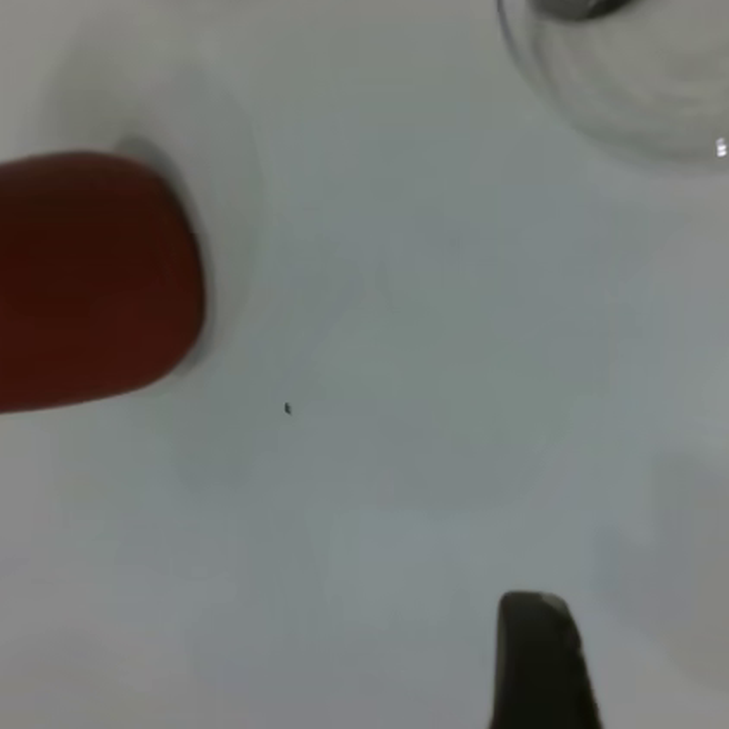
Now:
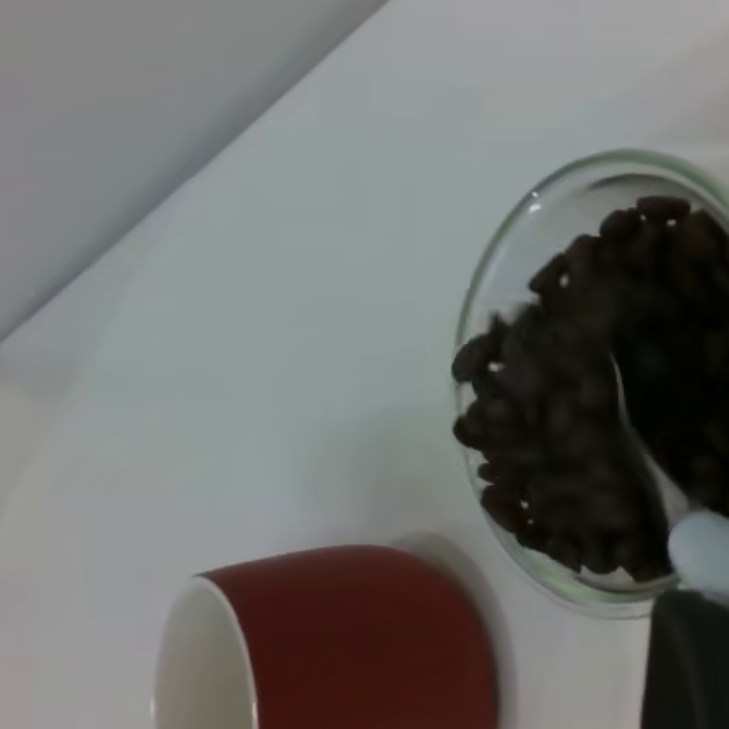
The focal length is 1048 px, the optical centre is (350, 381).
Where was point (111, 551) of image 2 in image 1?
out of view
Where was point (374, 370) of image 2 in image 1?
[43, 41]
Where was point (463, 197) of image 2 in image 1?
out of view
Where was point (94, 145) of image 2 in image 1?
out of view
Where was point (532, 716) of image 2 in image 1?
[219, 227]
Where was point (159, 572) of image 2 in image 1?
out of view
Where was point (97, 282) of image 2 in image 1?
out of view
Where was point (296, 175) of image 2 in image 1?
out of view
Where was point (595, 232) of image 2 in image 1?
out of view
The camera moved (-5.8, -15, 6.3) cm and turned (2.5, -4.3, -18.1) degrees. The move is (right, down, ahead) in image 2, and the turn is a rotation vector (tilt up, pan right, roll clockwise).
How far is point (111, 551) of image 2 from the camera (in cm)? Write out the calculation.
In image 1: out of view, so can't triangulate
Depth by eye ~ 63.5 cm
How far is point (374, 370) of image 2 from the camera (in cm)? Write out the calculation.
In image 1: (43, 41)
Lens distortion: small
Without the rotation = (43, 41) rotated by (-2.5, 4.3, 18.1) degrees = (239, 31)
Disparity in y = 31 - 370 = -339 px
Pixels from centre = 31 - 381 = -350 px
Depth = (focal length * move down - pixels from centre * move ahead) / disparity = (1048 * (-15) - (-350) * 6.3) / (-339) = (-15720 - (-2205)) / (-339) = -13515 / (-339) = 39.9 cm
